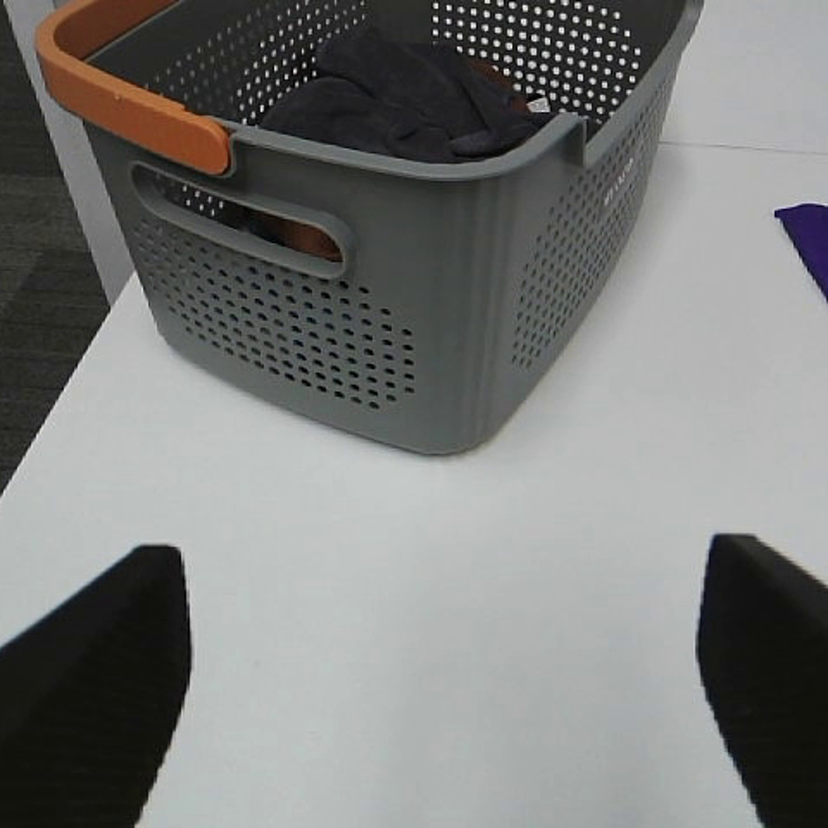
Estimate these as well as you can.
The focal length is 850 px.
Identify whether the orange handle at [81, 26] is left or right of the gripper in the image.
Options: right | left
left
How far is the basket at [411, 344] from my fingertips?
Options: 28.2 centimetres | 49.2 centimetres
28.2 centimetres
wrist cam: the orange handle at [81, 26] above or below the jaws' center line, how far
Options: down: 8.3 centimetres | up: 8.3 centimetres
up: 8.3 centimetres
